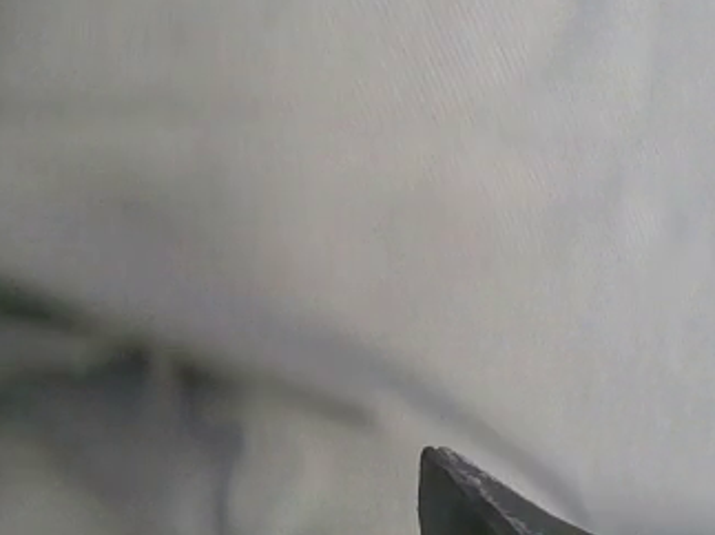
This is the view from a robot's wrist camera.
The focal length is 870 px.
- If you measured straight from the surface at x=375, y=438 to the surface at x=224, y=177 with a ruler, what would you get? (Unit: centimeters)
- approximately 7.0 centimeters
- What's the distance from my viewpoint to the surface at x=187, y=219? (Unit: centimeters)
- approximately 15.9 centimeters
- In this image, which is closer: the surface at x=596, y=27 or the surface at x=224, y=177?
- the surface at x=224, y=177
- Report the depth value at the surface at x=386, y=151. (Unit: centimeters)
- approximately 17.7 centimeters
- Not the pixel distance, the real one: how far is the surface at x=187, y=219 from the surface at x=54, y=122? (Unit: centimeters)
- approximately 3.0 centimeters
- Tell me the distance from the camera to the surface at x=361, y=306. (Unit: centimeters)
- approximately 18.3 centimeters
